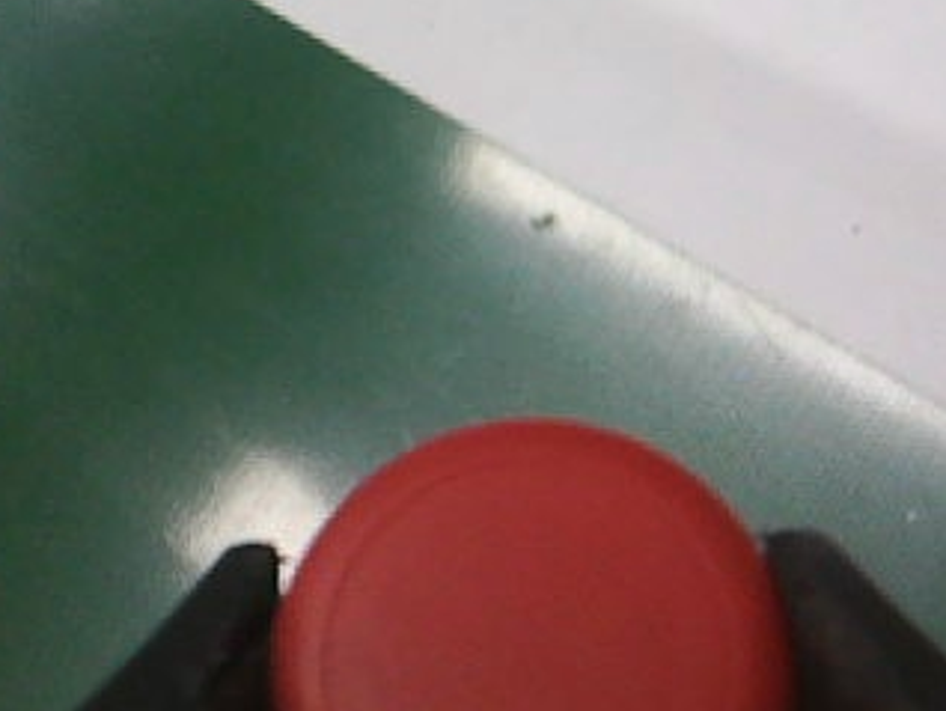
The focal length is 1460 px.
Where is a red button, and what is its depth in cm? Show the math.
Position in the image: (533, 685)
Endpoints: (275, 691), (789, 691)
Span in the image = 789 - 275 = 514 px
Real span ≈ 3.3 cm
Distance from the camera = focal length * real span / span in the image = 1460 * 3.3 / 514 = 9.4 cm
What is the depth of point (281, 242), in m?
0.221
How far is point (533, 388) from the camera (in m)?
0.202
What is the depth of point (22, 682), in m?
0.196
